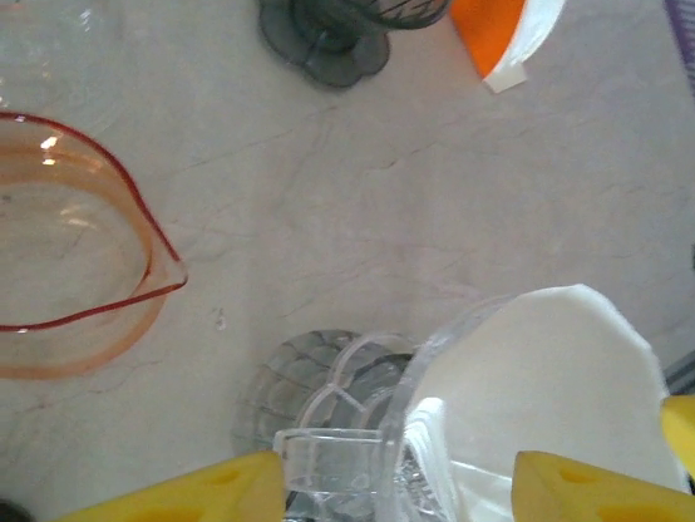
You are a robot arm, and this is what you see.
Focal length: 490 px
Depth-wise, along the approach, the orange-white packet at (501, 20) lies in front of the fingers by 34.3cm.
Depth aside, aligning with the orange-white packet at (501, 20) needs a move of 7.9cm right and 9.4cm up.
